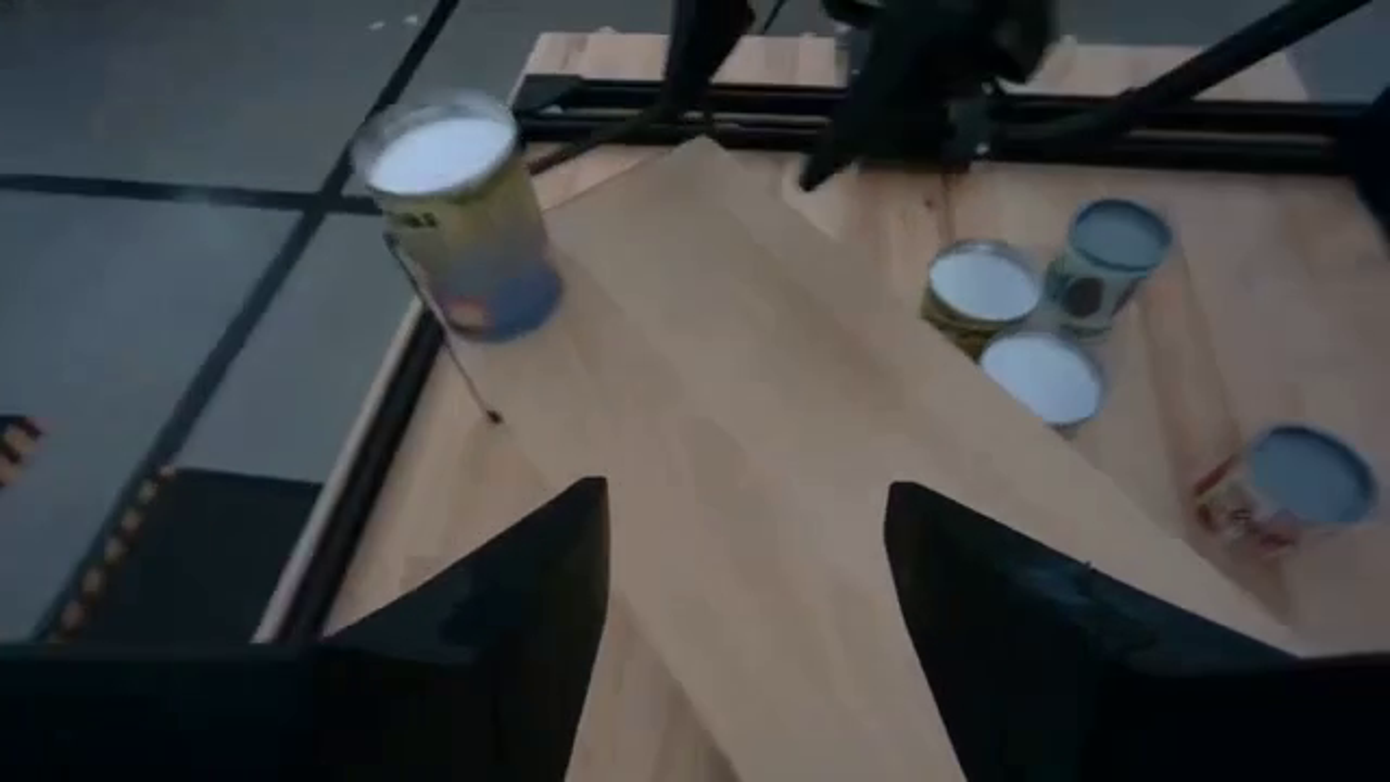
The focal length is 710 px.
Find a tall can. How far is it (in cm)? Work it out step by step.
Pixel: (1113, 257)
Edge pixels: (1067, 240), (1135, 291)
Size in pixels = √((1135 − 1067)² + (291 − 240)²) = 85 px
Physical size ≈ 5.4 cm
Depth = focal length × physical size ÷ size in pixels = 710 × 5.4 ÷ 85 = 45.1 cm
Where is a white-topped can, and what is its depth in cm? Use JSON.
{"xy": [982, 296], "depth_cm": 41.7}
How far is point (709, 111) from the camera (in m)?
0.654
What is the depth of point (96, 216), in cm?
195.9
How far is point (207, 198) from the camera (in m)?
1.980
